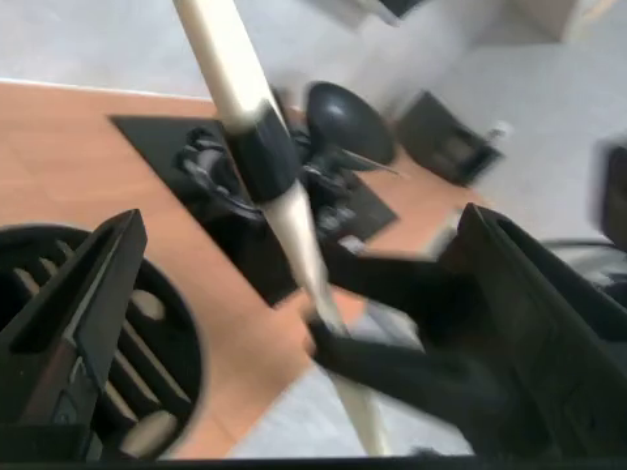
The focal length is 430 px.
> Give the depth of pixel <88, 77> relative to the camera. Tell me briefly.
Depth: 67 centimetres.
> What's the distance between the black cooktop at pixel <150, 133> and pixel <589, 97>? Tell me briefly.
Around 146 centimetres.
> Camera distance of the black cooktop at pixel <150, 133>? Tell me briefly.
Its depth is about 71 centimetres.
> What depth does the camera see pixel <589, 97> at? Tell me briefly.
Somewhere near 149 centimetres.
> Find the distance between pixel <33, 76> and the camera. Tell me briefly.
Estimated at 59 centimetres.
